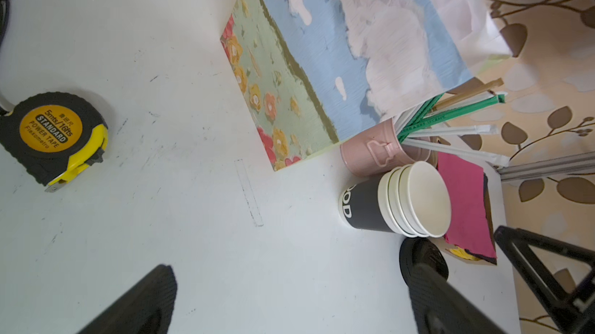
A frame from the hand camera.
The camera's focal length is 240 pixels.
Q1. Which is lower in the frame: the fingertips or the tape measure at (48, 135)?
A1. the fingertips

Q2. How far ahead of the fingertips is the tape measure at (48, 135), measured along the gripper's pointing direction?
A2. 13.5 cm

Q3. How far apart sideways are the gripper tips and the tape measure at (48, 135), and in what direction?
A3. left 21.6 cm

